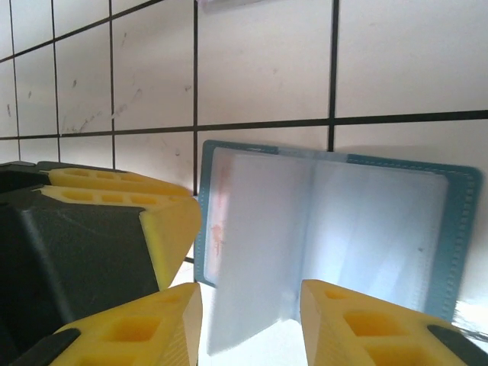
Q1. How far forward, along the gripper's axis, is the whitish sleeve leaf near (260, 252) from the tips of the jaws in inches?
A1. Roughly 3 inches.

